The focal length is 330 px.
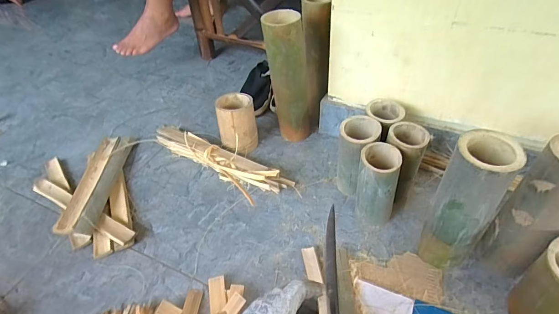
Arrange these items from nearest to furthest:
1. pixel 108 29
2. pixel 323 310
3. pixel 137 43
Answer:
1. pixel 323 310
2. pixel 137 43
3. pixel 108 29

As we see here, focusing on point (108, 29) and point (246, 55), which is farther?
point (108, 29)

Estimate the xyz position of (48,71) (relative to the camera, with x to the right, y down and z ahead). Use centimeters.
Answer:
(-88.1, -32.5, 128.6)

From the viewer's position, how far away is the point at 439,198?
0.527m

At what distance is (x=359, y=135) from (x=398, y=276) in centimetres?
28.6

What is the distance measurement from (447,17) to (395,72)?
147 mm

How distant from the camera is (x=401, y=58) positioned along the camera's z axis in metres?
0.703

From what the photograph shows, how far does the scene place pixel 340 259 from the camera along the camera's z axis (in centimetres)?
62.4

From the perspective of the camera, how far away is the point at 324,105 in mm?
871

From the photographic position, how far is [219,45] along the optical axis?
1.328m

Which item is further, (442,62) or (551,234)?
(442,62)

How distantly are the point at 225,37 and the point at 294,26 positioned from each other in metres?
0.578

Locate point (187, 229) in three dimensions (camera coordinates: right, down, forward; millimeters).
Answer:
(-198, 156, 720)

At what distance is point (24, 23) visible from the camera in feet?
6.109

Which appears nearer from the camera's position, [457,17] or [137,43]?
[457,17]

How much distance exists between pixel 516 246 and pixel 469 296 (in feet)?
0.394

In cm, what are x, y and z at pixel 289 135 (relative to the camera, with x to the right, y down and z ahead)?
(2.6, -5.6, 88.0)

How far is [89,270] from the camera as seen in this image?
0.662 m

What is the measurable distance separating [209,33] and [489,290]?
1097mm

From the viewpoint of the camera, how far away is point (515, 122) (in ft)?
2.216

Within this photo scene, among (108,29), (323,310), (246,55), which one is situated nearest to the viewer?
(323,310)

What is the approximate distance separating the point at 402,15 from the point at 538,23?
22.3cm

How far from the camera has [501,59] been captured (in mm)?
623
